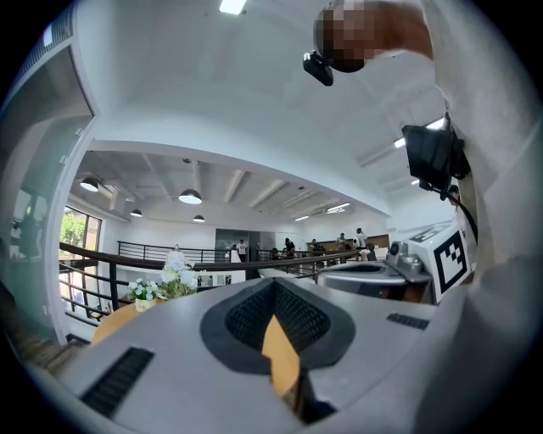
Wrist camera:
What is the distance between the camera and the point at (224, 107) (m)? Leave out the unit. 1.45
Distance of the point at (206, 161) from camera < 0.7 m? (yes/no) No.
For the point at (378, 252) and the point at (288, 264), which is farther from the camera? point at (378, 252)
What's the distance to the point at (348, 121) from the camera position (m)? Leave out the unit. 2.01
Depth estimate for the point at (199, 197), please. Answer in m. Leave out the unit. 2.48
